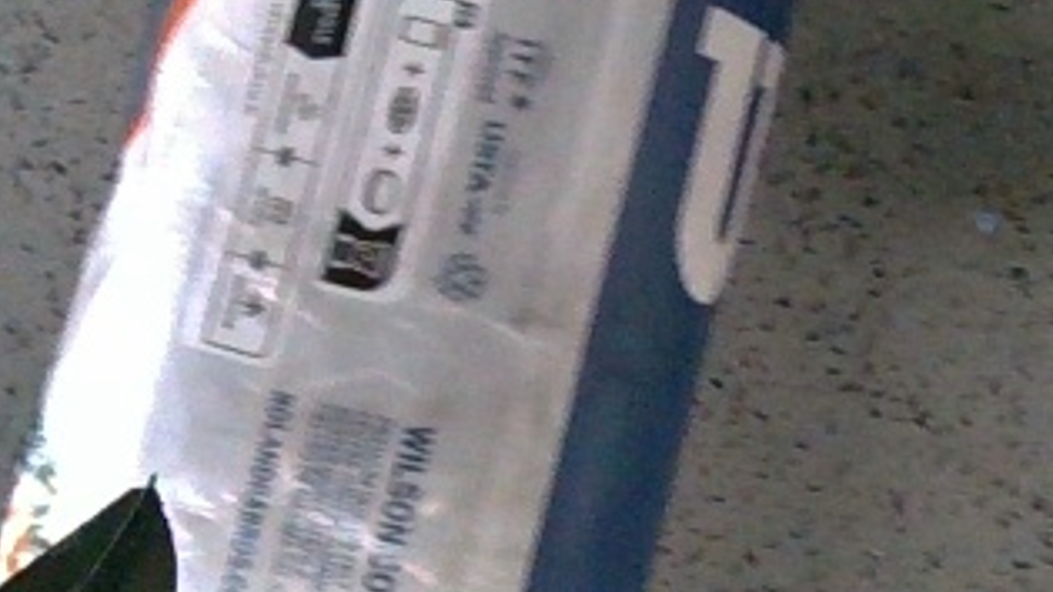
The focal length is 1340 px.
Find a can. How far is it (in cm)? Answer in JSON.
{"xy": [412, 252], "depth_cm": 12.9}
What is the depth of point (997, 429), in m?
0.184
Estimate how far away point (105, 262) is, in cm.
14.0
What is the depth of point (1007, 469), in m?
0.183
